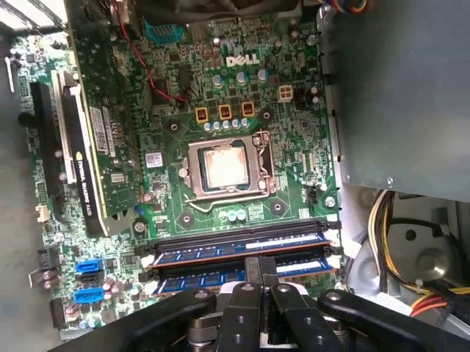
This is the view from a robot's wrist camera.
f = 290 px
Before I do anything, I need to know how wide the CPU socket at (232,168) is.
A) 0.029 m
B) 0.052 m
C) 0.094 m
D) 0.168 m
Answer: B)
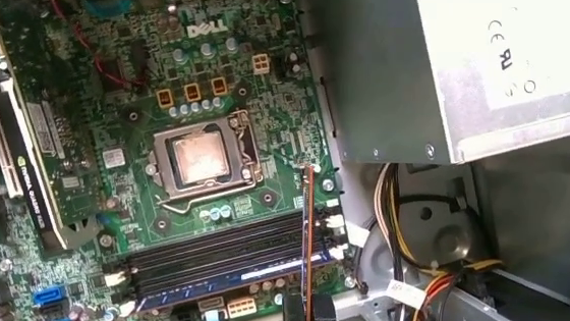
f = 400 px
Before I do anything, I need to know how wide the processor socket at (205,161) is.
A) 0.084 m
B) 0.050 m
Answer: B)
